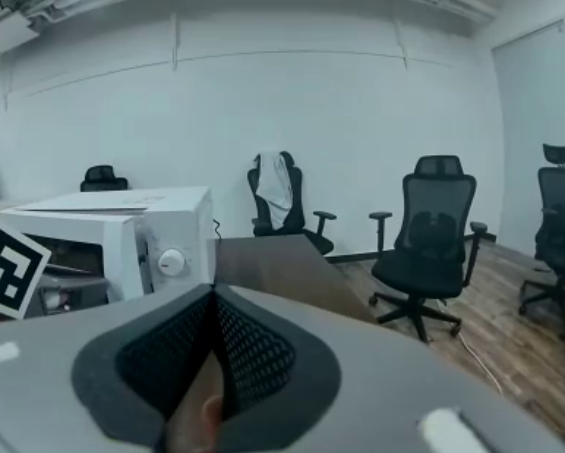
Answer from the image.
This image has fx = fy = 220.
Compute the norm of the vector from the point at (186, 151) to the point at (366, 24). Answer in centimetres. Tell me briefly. That's roughly 231 cm.
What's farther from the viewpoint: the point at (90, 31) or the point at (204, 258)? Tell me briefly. The point at (90, 31), it's more distant.
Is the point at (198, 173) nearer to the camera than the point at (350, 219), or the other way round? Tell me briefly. That's the point at (198, 173).
